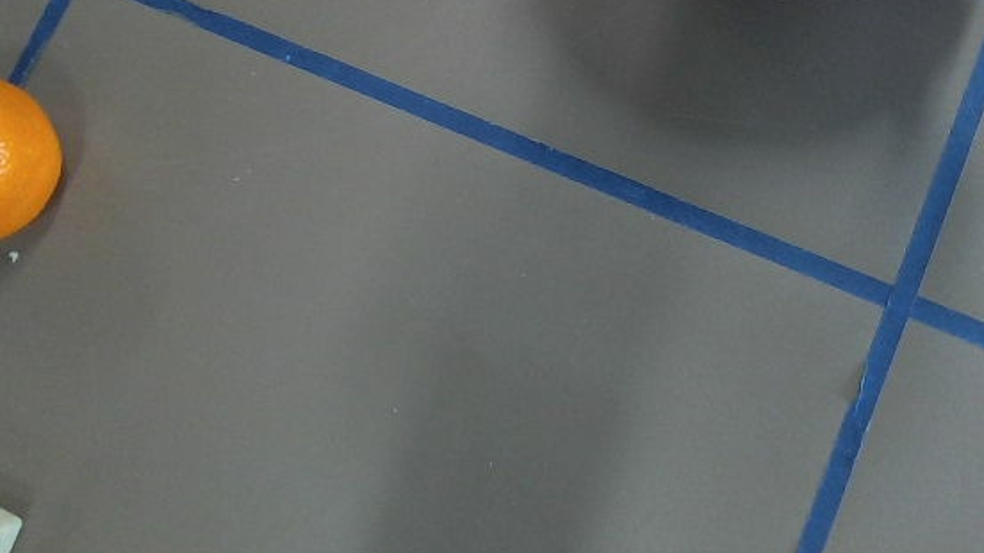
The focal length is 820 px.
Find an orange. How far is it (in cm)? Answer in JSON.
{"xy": [29, 143], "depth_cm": 34.3}
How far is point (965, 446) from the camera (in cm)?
33.3
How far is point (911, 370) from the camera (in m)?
0.338
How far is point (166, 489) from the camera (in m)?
0.347
